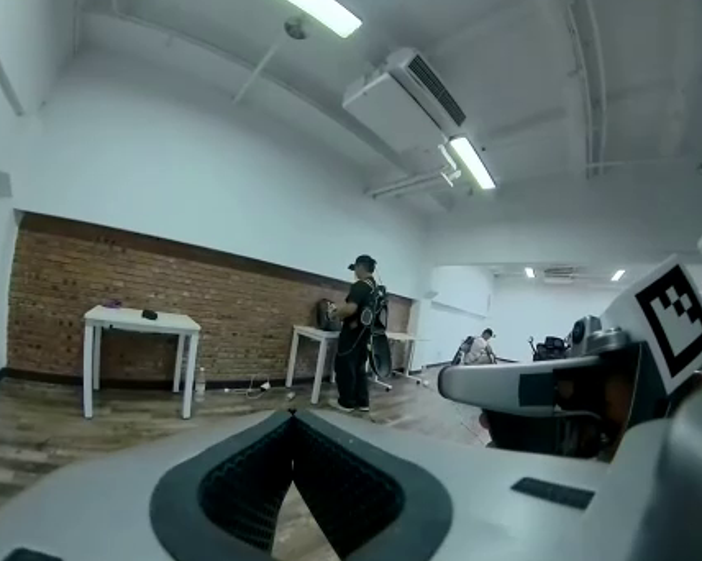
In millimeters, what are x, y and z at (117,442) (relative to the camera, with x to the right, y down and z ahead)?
(-1366, 1014, 905)

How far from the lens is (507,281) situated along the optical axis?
619.5cm

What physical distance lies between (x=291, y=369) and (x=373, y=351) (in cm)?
100.6

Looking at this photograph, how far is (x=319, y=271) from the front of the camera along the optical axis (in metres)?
2.990

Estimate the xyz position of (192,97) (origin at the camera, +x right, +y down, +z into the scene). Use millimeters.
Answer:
(-1456, -1886, 1828)

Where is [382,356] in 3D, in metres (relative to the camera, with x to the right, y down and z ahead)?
(0.367, 0.828, 2.697)

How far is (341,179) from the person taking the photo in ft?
10.855

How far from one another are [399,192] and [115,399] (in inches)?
166.14

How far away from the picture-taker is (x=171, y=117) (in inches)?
66.76

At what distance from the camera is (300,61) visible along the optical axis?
1940mm

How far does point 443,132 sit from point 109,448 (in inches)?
146.44

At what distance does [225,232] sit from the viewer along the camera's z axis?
2.140m

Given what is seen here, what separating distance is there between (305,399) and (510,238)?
12.725 feet

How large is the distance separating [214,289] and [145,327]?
37.05 inches

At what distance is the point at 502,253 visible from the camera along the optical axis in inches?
154.89

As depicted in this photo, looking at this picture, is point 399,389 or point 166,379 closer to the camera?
point 166,379

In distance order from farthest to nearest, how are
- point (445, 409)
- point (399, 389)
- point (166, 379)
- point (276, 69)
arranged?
point (399, 389) → point (445, 409) → point (276, 69) → point (166, 379)

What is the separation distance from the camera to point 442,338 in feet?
18.299

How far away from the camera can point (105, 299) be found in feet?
4.718

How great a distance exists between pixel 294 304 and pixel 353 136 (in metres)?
2.218

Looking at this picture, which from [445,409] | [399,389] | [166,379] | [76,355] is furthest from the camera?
[399,389]

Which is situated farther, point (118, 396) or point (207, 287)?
point (207, 287)
